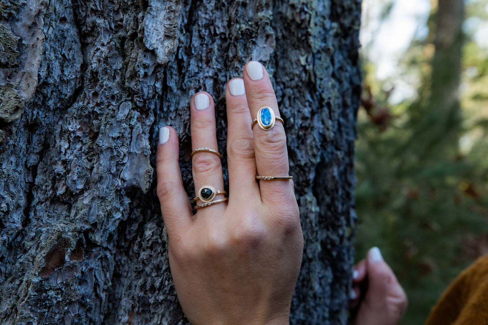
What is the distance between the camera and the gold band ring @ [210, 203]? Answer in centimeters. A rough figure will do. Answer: Around 18 cm.
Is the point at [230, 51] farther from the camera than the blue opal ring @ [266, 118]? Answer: yes
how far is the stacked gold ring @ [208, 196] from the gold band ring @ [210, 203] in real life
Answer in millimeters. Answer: Straight line: 4 mm.
